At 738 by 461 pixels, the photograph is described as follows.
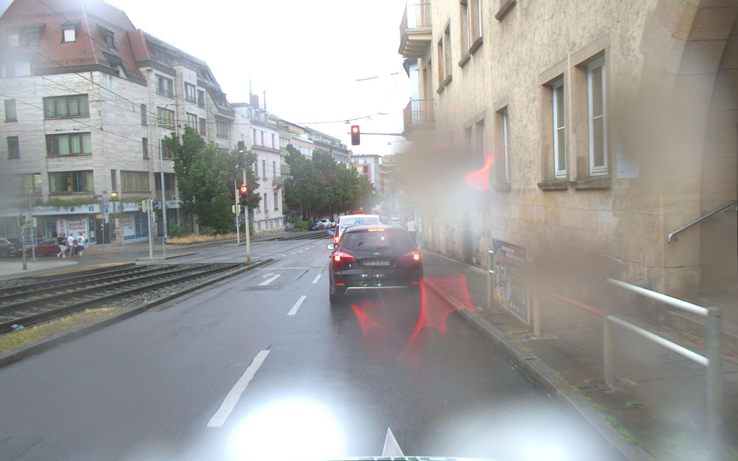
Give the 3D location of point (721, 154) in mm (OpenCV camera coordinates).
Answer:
(4165, -832, 7464)

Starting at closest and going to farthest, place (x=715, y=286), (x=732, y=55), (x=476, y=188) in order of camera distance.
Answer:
1. (x=732, y=55)
2. (x=715, y=286)
3. (x=476, y=188)

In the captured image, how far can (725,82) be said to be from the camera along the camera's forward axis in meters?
7.17

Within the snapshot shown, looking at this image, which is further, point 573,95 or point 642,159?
point 573,95

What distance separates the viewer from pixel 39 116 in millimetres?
54716

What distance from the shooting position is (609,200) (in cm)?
894

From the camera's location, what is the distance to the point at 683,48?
6.86 m

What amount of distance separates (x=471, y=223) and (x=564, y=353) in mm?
13251

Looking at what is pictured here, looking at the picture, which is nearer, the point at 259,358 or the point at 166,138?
the point at 259,358

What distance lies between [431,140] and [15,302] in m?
18.5

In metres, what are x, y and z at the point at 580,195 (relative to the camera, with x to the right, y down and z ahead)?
(3.31, -0.48, 9.96)

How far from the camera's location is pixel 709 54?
685 cm

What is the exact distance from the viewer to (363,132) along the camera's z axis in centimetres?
3261

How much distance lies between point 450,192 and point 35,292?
14034 millimetres

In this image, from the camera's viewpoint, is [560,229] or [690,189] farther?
[560,229]

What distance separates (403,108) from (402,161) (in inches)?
130

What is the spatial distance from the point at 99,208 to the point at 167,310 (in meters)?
46.8

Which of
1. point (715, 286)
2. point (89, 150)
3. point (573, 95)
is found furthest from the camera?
point (89, 150)

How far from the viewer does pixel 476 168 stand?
18312 millimetres

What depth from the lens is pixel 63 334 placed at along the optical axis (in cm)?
853

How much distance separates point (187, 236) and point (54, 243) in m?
12.7

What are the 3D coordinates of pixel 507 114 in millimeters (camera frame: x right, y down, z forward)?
(3253, -2635, 15290)

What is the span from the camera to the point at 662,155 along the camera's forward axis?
24.2ft
